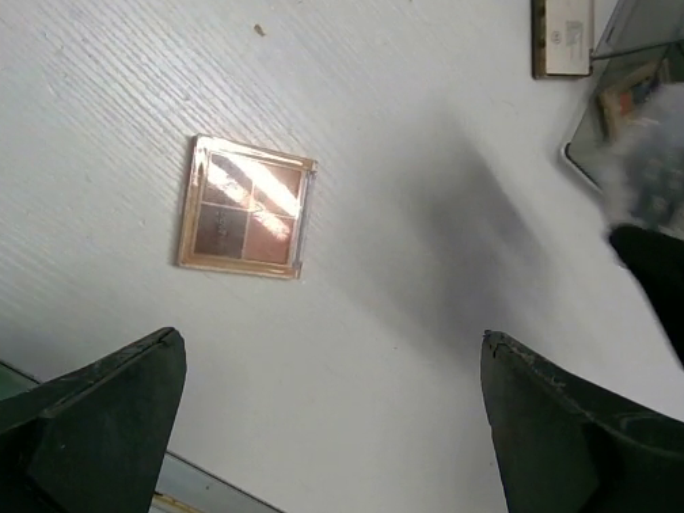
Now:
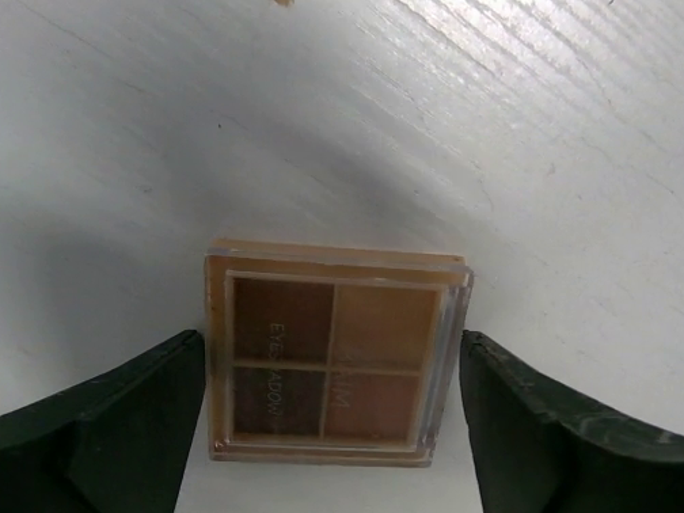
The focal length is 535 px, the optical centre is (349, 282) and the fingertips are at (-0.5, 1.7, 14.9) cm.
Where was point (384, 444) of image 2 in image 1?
[274, 265]
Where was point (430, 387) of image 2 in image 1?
[299, 229]
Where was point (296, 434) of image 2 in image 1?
[228, 256]
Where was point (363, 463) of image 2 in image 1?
[261, 276]
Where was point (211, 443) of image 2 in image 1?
[178, 254]
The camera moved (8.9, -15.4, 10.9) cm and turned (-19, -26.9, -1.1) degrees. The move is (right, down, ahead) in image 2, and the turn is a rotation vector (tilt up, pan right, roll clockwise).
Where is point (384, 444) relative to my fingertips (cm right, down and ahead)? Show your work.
In image 1: (274, 265)
Lens distortion: small
With the camera's turn undone = (274, 265) rotated by (19, 26.9, 1.1) degrees = (541, 70)
Parallax in y = 70 - 444 = -374 px
Pixels from centre = 70 - 282 = -212 px
Depth = (focal length * move down - pixels from centre * move ahead) / parallax = (535 * (-15.4) - (-212) * 10.9) / (-374) = (-8239 - (-2310.8)) / (-374) = -5928.2 / (-374) = 15.9 cm
Right of the camera = (x - centre x) * depth / focal length = (384 - 349) * 15.9 / 535 = 1.0 cm
Down from the camera = (y - centre y) * depth / focal length = (444 - 282) * 15.9 / 535 = 4.8 cm
From the fingertips = (right, down, depth) - fingertips = (1.0, 4.8, 15.9) - (-0.5, 1.7, 14.9) = (1.5, 3.1, 1.0) cm
Is that point where the fingertips would close? no
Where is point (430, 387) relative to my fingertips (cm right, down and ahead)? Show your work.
In image 1: (299, 229)
Lens distortion: small
With the camera's turn undone = (299, 229) rotated by (19, 26.9, 1.1) degrees = (575, 23)
Parallax in y = 23 - 387 = -364 px
Pixels from centre = 23 - 282 = -259 px
Depth = (focal length * move down - pixels from centre * move ahead) / parallax = (535 * (-15.4) - (-259) * 10.9) / (-364) = (-8239 - (-2823.1)) / (-364) = -5415.9 / (-364) = 14.9 cm
Right of the camera = (x - centre x) * depth / focal length = (430 - 349) * 14.9 / 535 = 2.3 cm
Down from the camera = (y - centre y) * depth / focal length = (387 - 282) * 14.9 / 535 = 2.9 cm
From the fingertips = (right, down, depth) - fingertips = (2.3, 2.9, 14.9) - (-0.5, 1.7, 14.9) = (2.8, 1.2, 0.0) cm
Is that point where the fingertips would close? maybe
